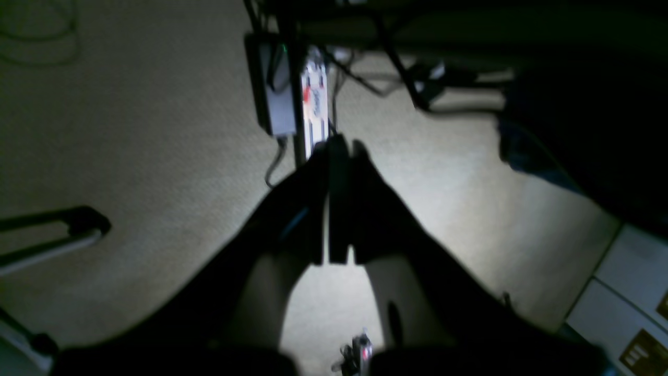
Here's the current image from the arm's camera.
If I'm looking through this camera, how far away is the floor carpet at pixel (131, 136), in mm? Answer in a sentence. Looking through the camera, the floor carpet at pixel (131, 136) is about 585 millimeters away.
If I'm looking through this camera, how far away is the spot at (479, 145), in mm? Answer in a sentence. Looking through the camera, the spot at (479, 145) is about 1036 millimeters away.
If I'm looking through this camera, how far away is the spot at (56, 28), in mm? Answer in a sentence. Looking through the camera, the spot at (56, 28) is about 482 millimeters away.
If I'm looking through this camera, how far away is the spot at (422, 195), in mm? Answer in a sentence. Looking through the camera, the spot at (422, 195) is about 1034 millimeters away.
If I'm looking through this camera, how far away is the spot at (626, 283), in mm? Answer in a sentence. Looking through the camera, the spot at (626, 283) is about 2022 millimeters away.
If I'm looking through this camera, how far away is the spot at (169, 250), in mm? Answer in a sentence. Looking through the camera, the spot at (169, 250) is about 725 millimeters away.
